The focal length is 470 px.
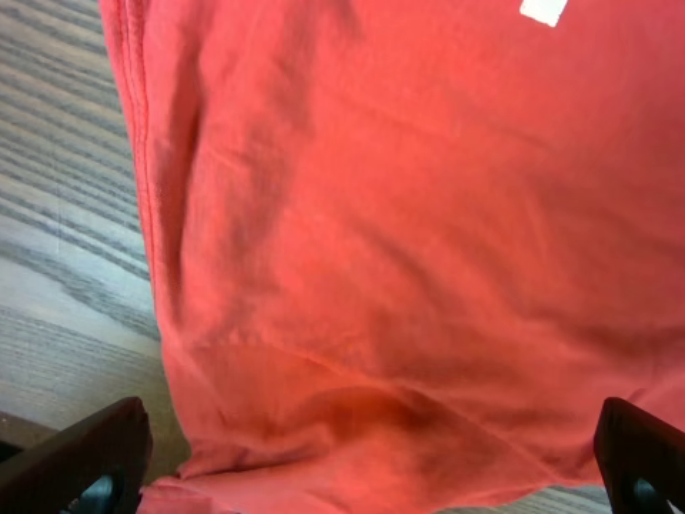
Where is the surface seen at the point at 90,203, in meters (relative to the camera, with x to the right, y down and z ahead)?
(-0.111, -0.024, 0.212)

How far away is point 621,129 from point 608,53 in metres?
0.028

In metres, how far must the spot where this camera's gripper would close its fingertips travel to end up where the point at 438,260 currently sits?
0.112

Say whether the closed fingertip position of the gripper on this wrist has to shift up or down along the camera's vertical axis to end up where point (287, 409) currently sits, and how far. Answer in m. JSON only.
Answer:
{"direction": "down", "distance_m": 0.041}

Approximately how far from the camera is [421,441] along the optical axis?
0.225m

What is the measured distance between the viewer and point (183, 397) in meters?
0.237

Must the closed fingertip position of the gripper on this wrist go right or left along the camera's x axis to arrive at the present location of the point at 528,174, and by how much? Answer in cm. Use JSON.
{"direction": "right", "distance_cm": 6.9}

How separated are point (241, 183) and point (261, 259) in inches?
1.33

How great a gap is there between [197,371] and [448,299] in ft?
0.416

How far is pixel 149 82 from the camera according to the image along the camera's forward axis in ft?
0.625

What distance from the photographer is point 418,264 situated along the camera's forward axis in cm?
19.8

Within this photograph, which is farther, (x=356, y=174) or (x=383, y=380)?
(x=383, y=380)

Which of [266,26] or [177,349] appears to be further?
[177,349]

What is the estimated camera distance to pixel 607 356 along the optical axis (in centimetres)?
19.9

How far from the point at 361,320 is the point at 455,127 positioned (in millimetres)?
92

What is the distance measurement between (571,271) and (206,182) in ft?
0.524

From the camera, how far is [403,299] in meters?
0.204

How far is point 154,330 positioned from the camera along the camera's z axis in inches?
8.96

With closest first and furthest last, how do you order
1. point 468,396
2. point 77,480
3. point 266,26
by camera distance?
point 77,480 → point 266,26 → point 468,396

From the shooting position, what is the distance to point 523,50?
0.549ft

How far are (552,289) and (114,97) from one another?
0.655 ft

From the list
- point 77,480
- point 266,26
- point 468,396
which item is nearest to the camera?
point 77,480

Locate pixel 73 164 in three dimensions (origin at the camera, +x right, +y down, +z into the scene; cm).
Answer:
(-11.6, -4.0, 20.7)

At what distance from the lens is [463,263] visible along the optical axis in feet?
0.640

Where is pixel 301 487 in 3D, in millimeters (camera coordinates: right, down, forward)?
(-21, 121, 244)

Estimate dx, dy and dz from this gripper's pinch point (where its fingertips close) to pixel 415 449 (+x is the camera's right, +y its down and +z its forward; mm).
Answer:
(31, 61, 131)

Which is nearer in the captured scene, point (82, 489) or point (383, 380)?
point (82, 489)
